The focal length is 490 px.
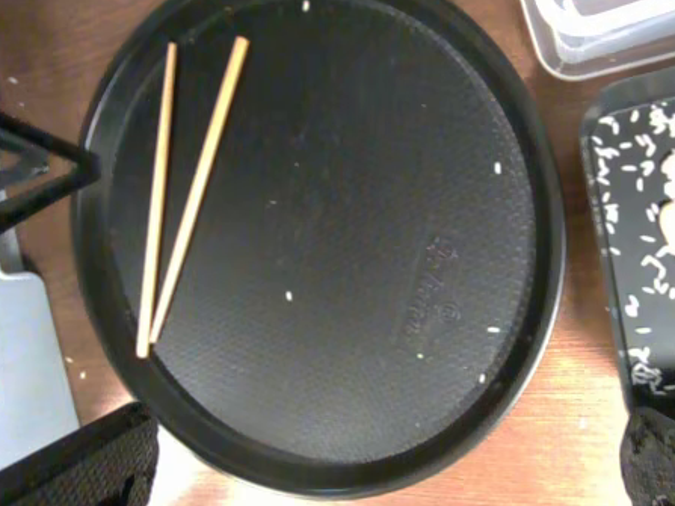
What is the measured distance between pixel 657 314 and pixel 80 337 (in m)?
0.446

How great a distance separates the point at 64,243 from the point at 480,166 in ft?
1.169

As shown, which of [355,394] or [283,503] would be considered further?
[283,503]

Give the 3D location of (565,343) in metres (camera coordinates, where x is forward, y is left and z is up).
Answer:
(0.287, -0.140, -0.055)

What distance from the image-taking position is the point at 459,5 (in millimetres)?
288

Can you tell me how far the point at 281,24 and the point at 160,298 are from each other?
0.225 metres

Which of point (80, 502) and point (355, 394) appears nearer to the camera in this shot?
point (80, 502)

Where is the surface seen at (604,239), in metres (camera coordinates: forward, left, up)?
(0.267, -0.153, 0.008)

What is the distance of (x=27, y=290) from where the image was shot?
0.443 m

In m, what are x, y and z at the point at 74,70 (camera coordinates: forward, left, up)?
(0.415, 0.210, 0.147)

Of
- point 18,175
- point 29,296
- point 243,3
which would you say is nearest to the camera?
point 18,175

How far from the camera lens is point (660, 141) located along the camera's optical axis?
251 mm

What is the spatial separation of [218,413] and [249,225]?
152mm

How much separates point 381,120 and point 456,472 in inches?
9.43

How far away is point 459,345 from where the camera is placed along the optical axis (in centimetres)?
30.8

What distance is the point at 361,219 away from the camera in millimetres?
326

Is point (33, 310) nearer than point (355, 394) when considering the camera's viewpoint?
No

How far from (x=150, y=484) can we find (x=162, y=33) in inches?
13.35

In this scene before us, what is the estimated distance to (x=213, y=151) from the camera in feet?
1.198

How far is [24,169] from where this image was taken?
0.299 metres

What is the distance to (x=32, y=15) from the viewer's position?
0.426 m

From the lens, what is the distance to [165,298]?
396mm

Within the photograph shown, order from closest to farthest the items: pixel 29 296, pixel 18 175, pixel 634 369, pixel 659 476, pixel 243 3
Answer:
pixel 659 476 < pixel 634 369 < pixel 18 175 < pixel 243 3 < pixel 29 296
